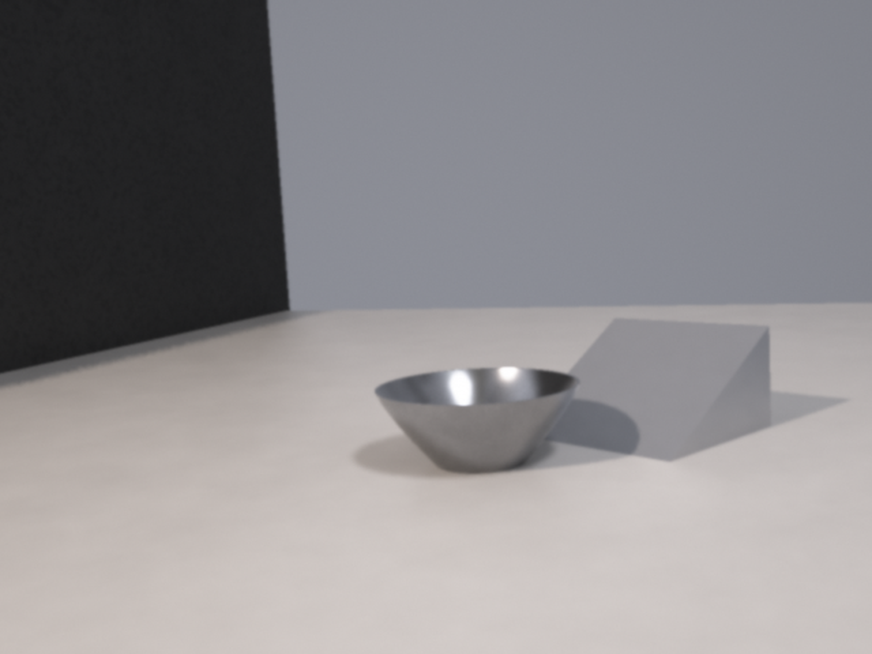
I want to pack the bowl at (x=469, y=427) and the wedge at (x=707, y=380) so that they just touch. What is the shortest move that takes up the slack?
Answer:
1 inch
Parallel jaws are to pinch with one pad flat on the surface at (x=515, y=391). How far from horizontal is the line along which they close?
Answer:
34 deg
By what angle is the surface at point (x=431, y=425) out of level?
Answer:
56 deg
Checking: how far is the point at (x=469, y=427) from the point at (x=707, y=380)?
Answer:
6 inches
